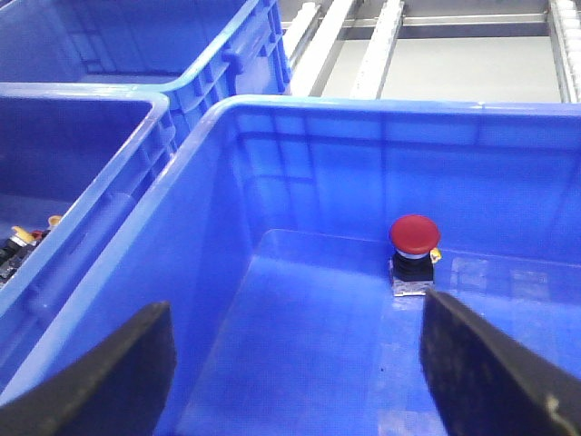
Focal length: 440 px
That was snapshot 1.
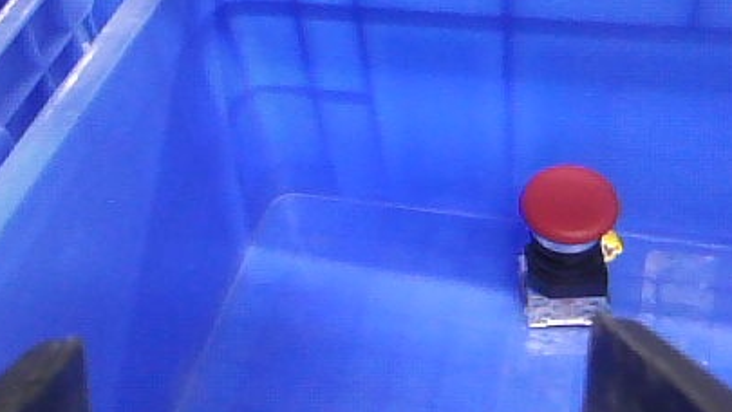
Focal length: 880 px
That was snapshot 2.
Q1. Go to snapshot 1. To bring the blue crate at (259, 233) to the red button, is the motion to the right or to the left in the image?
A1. Right.

